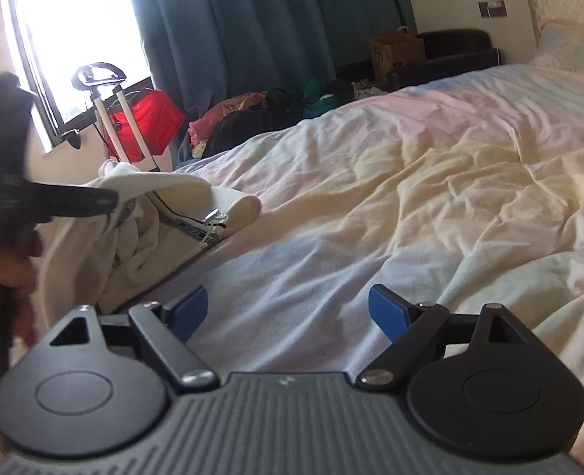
[request] What's the z-distance of the spot at column 251, row 133 from the camera? Tell me briefly.
[reply] Maybe 1.048 m.
[request] camera to the spot at column 57, row 334 distance pls
Tell me briefly.
[reply] That's 0.065 m.
[request] How far from the camera would you say the spot at column 439, row 264 is? Tell me briefly.
[reply] 0.234 m.
[request] How far does the camera sit from the spot at column 425, row 37? Tell me briefly.
[reply] Maybe 1.314 m.
